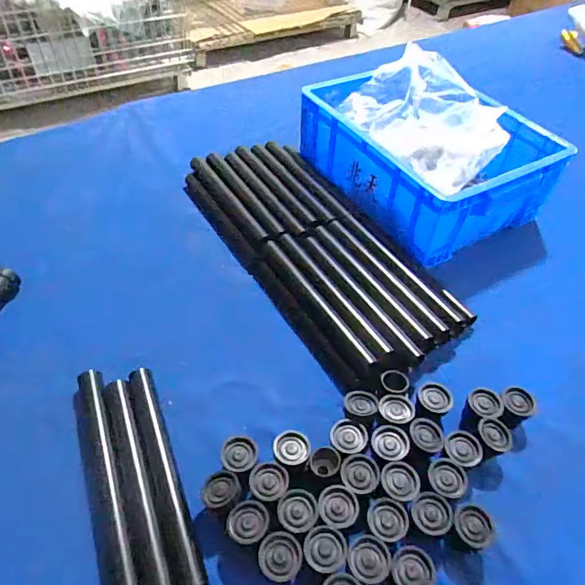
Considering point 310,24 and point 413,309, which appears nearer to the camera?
point 413,309

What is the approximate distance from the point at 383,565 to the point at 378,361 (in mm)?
194

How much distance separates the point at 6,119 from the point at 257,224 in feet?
6.31

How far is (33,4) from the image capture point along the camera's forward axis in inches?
69.34

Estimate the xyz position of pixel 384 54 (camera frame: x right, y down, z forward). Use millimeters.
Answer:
(211, -544, 1061)

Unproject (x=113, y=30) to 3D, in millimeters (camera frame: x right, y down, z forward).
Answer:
(-748, -1096, 1941)

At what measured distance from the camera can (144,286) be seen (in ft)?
1.95

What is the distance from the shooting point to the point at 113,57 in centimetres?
201.9

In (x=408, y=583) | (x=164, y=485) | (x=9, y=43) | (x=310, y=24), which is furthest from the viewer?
(x=310, y=24)

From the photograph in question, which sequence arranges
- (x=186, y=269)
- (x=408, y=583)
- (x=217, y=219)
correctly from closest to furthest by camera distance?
1. (x=408, y=583)
2. (x=186, y=269)
3. (x=217, y=219)

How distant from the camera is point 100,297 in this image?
583mm

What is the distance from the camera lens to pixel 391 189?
2.105 ft

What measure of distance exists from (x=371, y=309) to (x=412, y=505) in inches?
8.62

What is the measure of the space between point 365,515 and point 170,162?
2.110ft

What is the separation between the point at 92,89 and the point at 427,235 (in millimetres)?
1992

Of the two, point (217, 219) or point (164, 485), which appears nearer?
point (164, 485)

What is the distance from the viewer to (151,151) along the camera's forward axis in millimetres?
827

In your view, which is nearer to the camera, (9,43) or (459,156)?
(459,156)

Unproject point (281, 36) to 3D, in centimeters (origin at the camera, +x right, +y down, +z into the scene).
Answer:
(-6.1, -141.2, 256.3)

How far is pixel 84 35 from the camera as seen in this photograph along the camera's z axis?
1.87 metres

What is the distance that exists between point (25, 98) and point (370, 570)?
86.57 inches

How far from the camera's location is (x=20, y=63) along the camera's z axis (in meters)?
1.86

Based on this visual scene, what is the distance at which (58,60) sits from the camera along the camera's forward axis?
189.9cm
